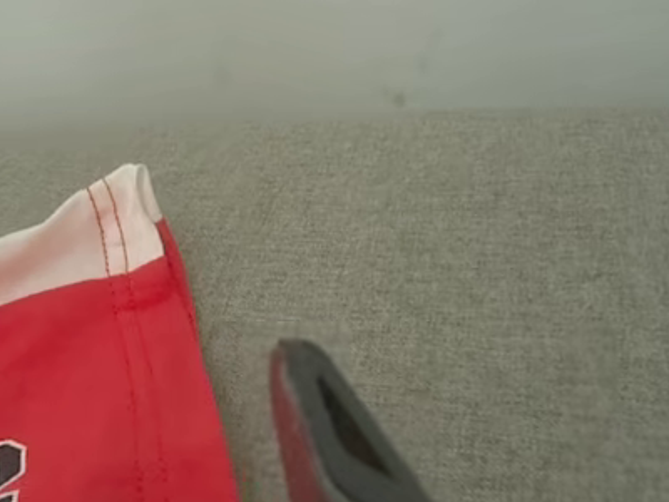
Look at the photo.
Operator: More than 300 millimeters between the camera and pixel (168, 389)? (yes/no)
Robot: No
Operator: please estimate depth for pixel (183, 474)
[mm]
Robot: 157 millimeters
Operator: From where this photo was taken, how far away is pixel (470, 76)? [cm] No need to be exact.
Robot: 37 centimeters
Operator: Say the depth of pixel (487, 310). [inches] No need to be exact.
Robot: 7 inches
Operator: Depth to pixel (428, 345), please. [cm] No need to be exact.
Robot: 18 centimeters
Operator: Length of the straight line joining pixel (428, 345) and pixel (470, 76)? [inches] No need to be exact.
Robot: 9 inches
